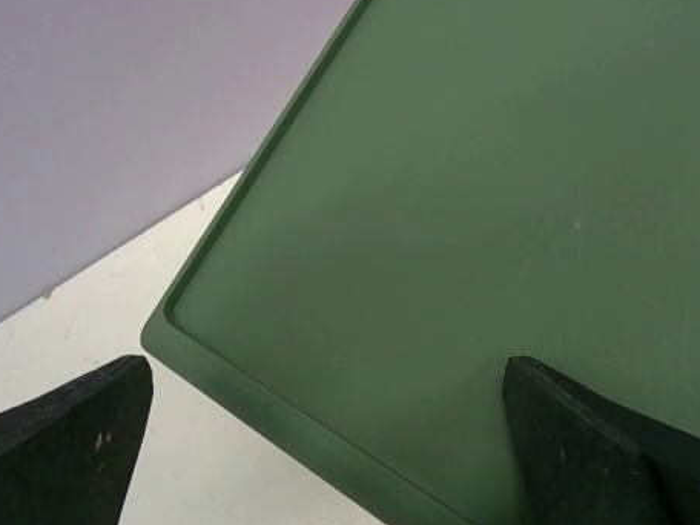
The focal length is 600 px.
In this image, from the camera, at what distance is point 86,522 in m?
0.112

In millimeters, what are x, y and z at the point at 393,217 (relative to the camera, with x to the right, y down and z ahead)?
(13, -13, 177)

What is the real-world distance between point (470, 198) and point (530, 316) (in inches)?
1.51

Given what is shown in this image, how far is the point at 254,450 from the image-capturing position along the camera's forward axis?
386mm

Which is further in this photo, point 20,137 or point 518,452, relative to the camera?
point 20,137

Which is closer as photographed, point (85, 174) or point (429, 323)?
point (429, 323)

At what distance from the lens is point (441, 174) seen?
17.8 cm

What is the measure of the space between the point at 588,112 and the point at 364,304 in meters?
0.083

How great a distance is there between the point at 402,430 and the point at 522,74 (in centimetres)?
11.0

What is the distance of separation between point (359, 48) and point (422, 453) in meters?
0.131

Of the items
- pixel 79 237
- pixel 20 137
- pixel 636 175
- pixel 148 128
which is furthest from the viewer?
pixel 79 237

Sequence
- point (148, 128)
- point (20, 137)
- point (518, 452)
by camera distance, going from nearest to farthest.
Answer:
point (518, 452)
point (20, 137)
point (148, 128)

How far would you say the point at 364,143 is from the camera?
0.620ft

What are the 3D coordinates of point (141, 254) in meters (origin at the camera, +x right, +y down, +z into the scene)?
(-0.161, -0.006, 0.467)

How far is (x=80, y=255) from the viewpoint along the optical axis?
0.462 m

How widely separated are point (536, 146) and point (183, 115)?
0.928ft

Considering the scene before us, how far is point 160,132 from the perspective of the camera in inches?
15.69

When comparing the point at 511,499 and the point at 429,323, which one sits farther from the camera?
the point at 429,323

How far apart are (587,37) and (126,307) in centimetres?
37.8

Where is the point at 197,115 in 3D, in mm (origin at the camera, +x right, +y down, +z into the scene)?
(-100, -96, 401)

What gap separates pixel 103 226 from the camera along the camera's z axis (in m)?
0.448

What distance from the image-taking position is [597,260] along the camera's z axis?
0.511 ft

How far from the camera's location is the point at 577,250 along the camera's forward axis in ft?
0.519
